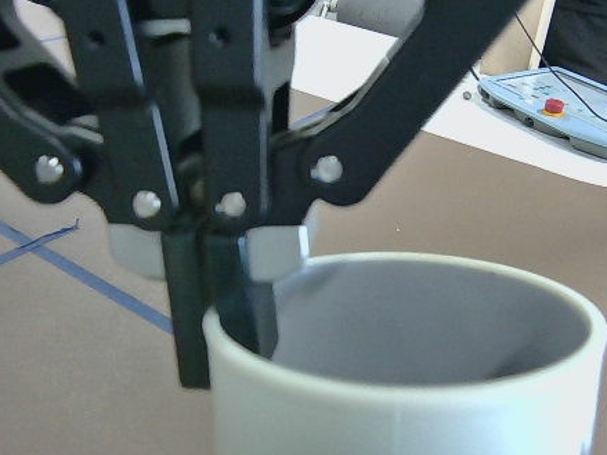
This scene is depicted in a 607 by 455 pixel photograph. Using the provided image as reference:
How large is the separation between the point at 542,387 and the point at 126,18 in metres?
0.092

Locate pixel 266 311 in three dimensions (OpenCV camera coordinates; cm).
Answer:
(-0.8, 1.7, 13.1)

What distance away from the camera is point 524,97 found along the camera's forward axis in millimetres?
1019

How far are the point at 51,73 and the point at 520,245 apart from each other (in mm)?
445

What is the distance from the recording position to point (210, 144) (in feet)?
0.364

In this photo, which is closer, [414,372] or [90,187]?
[90,187]

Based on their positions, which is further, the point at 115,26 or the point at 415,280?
the point at 415,280

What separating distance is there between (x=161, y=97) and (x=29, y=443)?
0.872 ft

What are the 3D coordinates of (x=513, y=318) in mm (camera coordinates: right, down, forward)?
(49, 21, 146)

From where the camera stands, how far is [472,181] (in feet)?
1.975

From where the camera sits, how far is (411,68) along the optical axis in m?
0.100

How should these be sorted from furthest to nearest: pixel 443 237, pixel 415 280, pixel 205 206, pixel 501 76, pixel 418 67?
pixel 501 76, pixel 443 237, pixel 415 280, pixel 205 206, pixel 418 67

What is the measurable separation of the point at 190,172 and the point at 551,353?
86 mm

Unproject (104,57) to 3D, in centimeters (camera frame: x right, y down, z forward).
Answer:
(-3.3, -2.9, 10.8)

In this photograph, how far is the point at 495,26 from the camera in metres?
0.094

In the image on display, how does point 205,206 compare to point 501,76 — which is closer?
point 205,206

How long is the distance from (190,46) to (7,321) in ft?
1.127

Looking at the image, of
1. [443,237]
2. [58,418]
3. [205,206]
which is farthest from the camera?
[443,237]

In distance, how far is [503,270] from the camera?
0.146 metres

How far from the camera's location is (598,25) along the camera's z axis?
1355 mm

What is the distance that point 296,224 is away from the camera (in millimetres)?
118

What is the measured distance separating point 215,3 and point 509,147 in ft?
2.924

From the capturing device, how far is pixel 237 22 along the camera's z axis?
0.100 m
